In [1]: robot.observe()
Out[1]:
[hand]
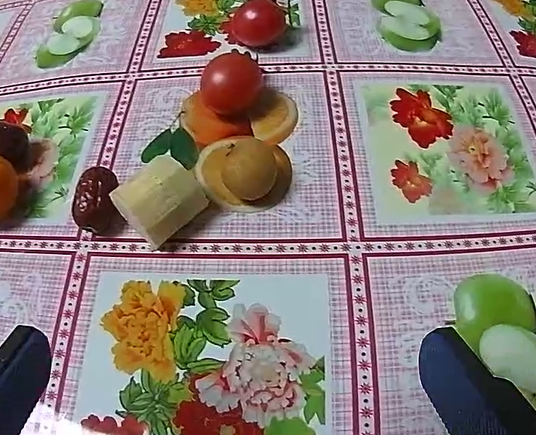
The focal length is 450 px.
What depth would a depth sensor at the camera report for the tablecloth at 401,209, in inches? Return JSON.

{"answer_in": 7.9}

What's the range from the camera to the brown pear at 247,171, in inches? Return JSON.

{"answer_in": 7.7}

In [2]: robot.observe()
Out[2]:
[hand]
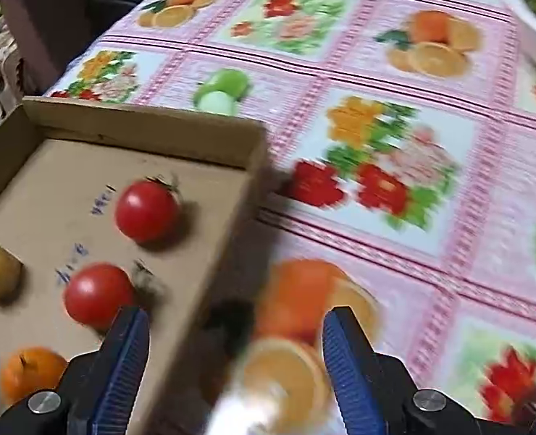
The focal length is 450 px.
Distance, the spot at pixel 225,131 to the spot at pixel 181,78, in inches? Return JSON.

{"answer_in": 4.5}

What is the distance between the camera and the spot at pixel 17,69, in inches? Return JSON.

{"answer_in": 51.0}

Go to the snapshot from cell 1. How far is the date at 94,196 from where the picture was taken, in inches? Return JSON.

{"answer_in": 7.4}

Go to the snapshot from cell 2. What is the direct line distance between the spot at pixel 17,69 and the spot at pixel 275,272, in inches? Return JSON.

{"answer_in": 58.1}

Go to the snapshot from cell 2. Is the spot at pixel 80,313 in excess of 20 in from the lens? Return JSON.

{"answer": false}

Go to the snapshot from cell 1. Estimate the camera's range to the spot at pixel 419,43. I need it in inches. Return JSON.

{"answer_in": 10.6}

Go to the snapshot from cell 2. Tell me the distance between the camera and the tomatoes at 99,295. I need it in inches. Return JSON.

{"answer_in": 7.6}

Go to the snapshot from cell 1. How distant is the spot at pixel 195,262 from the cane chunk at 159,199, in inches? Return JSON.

{"answer_in": 1.2}

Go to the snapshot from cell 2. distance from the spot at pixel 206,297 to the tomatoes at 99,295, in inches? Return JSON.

{"answer_in": 2.1}

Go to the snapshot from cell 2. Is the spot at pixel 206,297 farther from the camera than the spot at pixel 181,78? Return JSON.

{"answer": false}

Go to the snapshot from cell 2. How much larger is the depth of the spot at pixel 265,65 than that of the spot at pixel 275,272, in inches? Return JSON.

{"answer_in": 3.8}

